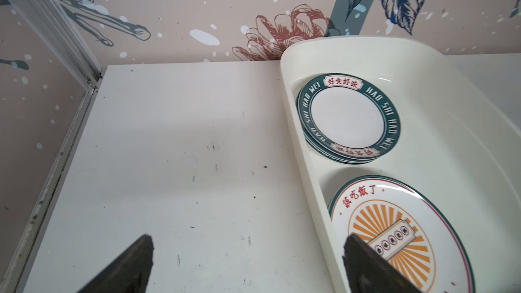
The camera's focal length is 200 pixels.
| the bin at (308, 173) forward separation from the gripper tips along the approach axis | 130 mm |
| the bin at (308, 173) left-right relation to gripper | right |
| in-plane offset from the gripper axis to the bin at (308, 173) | right 74 mm, then down 62 mm |
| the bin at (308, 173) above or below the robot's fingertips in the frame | above |
